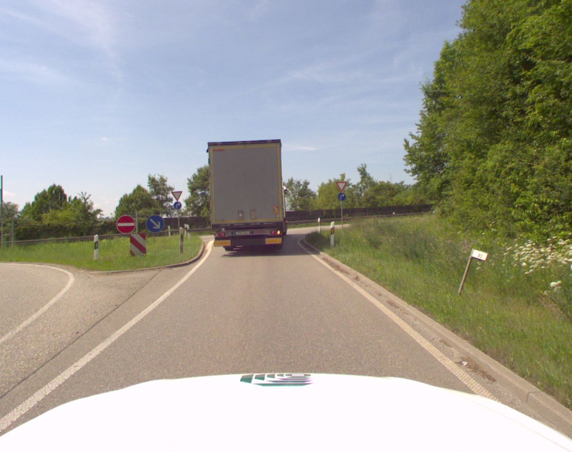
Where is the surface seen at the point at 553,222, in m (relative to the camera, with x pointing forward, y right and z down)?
(10.99, 6.57, -0.11)

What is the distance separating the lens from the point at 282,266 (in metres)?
12.0

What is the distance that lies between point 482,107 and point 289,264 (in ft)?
35.4

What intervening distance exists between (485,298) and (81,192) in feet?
153

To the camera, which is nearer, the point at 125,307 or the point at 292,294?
the point at 125,307

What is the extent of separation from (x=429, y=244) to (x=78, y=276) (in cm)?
976

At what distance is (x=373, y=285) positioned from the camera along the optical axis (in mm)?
8243

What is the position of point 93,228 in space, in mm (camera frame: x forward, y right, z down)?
(39659, -18071, 227)

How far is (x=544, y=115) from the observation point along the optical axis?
11.6 m

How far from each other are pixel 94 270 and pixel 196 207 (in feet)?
158

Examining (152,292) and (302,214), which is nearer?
(152,292)

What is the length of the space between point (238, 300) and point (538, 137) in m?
9.24

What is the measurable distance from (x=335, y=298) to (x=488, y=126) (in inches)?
463

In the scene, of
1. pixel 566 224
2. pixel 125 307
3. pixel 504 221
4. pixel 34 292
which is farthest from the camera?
pixel 504 221

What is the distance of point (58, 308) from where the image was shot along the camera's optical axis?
7.09 m

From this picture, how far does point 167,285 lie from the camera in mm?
9060

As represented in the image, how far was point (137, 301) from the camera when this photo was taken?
7413 millimetres

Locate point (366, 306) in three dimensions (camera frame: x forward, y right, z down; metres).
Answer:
(6.78, 1.21, 1.21)

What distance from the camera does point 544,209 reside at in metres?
11.5

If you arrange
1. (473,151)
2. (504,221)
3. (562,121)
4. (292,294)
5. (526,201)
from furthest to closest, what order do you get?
(473,151), (504,221), (526,201), (562,121), (292,294)

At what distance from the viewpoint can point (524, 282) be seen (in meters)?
8.16

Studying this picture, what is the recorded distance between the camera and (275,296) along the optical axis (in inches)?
305
